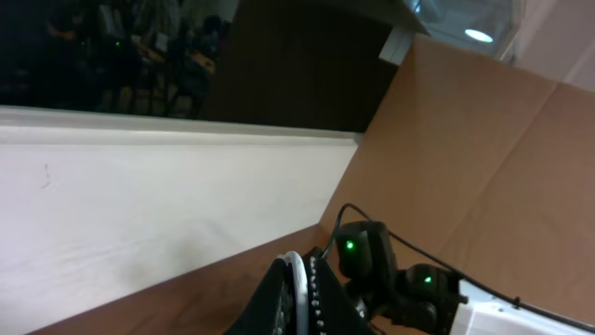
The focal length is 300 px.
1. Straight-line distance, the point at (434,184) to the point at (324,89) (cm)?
Approximately 46.2 cm.
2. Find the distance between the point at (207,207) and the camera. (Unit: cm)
Looks like 66.3 cm.
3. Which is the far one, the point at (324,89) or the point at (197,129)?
Probably the point at (324,89).
